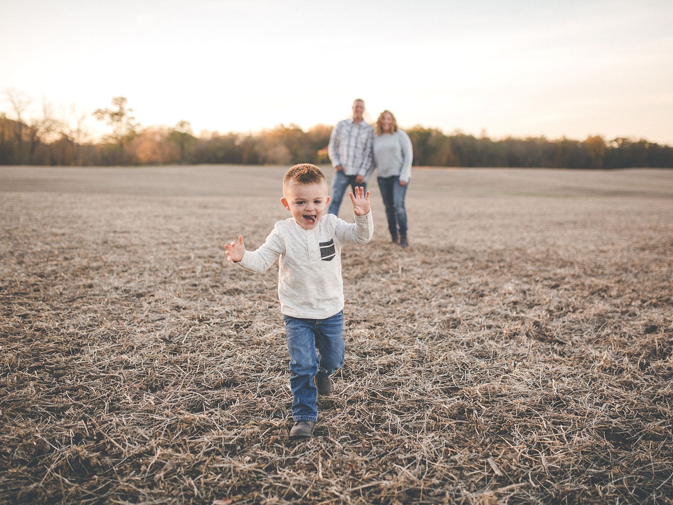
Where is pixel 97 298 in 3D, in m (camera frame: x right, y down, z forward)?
(-2.64, 0.51, 4.32)

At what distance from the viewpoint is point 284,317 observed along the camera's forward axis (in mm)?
2456

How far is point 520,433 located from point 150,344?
2885 millimetres

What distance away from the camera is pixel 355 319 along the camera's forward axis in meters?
3.98

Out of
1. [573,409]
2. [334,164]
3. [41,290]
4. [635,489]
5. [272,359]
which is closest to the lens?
[635,489]

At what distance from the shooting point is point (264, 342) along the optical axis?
340cm

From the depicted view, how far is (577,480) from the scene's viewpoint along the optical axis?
1.95 m

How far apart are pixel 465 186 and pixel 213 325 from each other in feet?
92.7

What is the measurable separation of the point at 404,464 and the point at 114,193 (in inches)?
716

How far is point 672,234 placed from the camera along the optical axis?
364 inches

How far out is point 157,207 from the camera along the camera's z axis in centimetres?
1267

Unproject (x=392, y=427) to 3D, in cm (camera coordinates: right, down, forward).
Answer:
(35, 107, 235)

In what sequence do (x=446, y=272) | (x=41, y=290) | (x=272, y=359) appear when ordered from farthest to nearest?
(x=446, y=272) → (x=41, y=290) → (x=272, y=359)

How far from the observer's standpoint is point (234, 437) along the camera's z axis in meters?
2.22

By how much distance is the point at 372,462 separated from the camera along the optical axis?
207 centimetres

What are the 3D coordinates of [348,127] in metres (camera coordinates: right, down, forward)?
(0.21, -2.23, 6.88)

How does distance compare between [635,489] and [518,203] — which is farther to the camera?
[518,203]

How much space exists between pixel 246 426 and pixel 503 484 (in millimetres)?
1433

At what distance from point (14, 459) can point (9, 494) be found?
0.25m

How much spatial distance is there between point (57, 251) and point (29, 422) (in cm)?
487

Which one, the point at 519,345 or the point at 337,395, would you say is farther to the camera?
the point at 519,345

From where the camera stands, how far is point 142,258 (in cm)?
604
